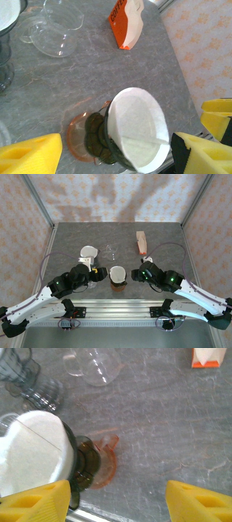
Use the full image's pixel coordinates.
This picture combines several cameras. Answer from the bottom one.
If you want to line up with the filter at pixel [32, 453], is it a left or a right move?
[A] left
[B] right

[A]

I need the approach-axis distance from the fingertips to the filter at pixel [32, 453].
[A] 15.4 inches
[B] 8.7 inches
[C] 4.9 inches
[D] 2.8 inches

[D]

